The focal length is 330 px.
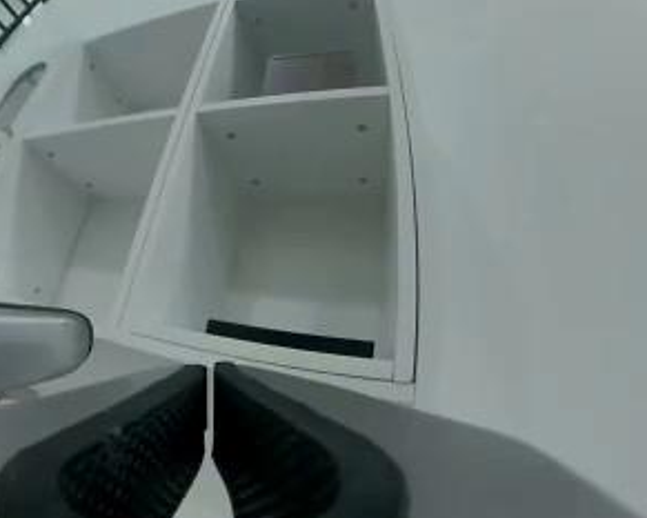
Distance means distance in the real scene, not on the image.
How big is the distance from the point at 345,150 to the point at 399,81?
0.133m

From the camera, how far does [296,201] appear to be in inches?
25.03

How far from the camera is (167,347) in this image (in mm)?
317

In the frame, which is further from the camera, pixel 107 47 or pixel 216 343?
pixel 107 47

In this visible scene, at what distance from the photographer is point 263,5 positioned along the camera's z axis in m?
0.542

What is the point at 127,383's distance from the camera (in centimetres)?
8.6

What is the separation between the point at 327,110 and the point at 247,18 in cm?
35.6

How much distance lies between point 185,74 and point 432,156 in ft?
1.995

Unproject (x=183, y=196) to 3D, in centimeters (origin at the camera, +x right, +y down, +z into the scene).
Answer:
(-18.3, -8.1, 41.4)

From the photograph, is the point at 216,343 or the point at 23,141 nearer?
the point at 216,343

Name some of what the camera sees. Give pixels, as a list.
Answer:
- dark strip (292, 341)

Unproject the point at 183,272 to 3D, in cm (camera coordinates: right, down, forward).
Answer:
(-18.5, 2.2, 42.7)

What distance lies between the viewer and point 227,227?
0.565m

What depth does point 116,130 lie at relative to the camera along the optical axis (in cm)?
46.0

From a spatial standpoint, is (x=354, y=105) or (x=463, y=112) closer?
(x=354, y=105)

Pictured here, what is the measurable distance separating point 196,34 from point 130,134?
12.82 inches

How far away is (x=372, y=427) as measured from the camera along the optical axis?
80 millimetres

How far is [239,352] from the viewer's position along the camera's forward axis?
314 millimetres
